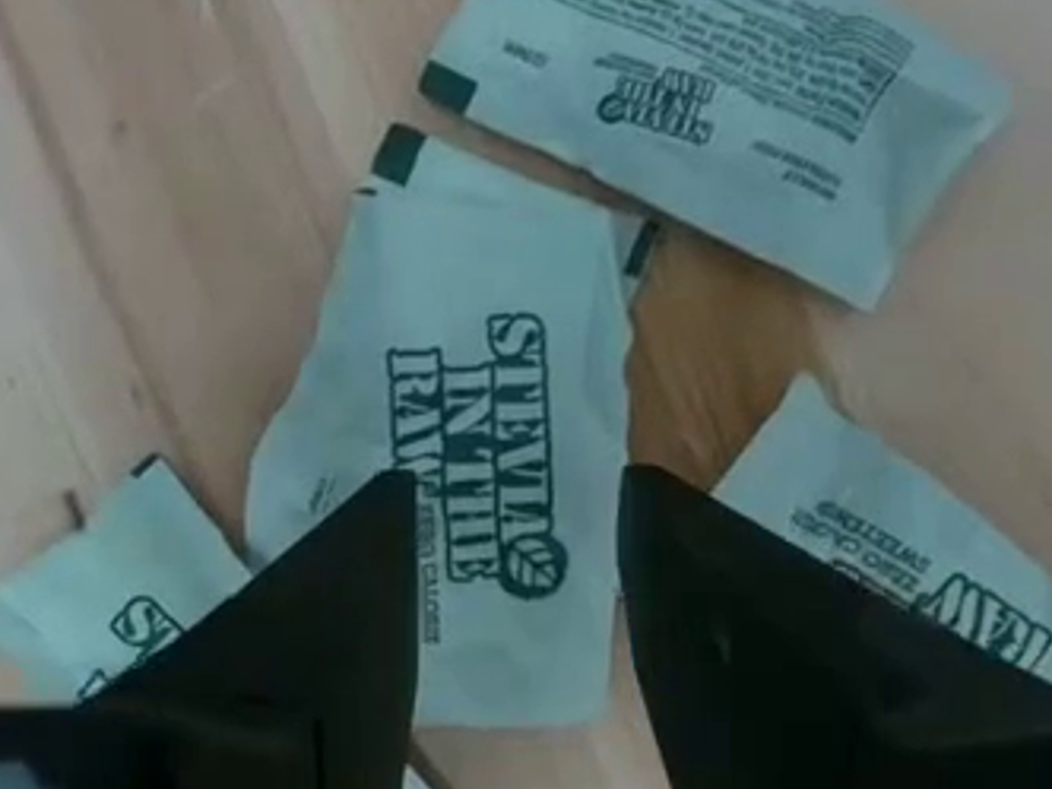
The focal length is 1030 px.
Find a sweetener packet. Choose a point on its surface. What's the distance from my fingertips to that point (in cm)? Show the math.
Where the fingertips would meet: pixel (530, 515), depth ≈ 11.0 cm
Sweetener packet: pixel (461, 388), depth ≈ 11.6 cm
Forward = object depth − fingertip depth = 11.6 − 11.0 = 0.6 cm
Right of the fingertips ≈ -0.7 cm
Down from the fingertips ≈ -1.3 cm
Total distance = √(forward² + right² + down²) = √(0.6² + (-0.7)² + (-1.3)²) = 1.6 cm
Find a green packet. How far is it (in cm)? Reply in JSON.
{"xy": [657, 45], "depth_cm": 11.7}
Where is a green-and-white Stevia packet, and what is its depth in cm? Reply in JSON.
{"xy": [819, 483], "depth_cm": 11.6}
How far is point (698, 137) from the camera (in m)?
0.116
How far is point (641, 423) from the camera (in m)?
0.122
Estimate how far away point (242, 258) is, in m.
0.127
